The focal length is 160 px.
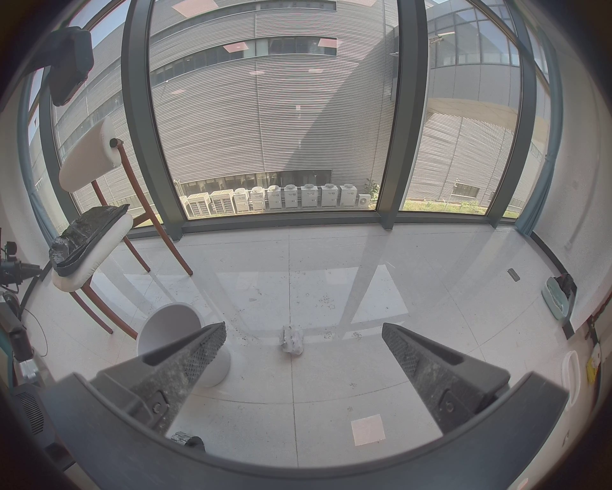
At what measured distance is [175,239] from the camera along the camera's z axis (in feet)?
3.208

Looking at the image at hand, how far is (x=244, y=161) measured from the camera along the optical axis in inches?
34.57

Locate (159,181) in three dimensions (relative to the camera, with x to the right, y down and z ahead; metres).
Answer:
(-0.874, -0.389, 0.763)

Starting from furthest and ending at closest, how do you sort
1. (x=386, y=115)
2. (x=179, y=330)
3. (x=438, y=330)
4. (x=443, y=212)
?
1. (x=443, y=212)
2. (x=386, y=115)
3. (x=438, y=330)
4. (x=179, y=330)

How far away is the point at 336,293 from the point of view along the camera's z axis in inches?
27.73

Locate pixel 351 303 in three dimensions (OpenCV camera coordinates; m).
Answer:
(0.199, 0.243, 0.663)

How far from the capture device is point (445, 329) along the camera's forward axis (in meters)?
0.528

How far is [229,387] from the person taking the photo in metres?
0.416

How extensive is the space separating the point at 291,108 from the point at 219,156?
0.488 m

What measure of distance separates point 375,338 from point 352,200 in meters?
0.863

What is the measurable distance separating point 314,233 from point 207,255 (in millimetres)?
658

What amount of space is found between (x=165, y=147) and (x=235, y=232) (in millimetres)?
718

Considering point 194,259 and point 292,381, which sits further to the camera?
point 194,259

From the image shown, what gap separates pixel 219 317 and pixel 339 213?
0.938m

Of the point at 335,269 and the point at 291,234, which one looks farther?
the point at 291,234

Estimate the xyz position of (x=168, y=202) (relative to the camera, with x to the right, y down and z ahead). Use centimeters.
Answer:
(-87.4, -28.0, 86.2)

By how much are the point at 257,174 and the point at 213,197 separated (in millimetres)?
346

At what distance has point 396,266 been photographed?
31.85 inches

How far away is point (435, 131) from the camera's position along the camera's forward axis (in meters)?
0.771

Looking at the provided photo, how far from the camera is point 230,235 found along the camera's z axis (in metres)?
1.016

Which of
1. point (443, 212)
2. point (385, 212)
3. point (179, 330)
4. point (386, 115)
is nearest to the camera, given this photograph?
point (179, 330)

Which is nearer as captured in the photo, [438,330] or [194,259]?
[438,330]

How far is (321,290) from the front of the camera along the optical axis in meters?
0.715
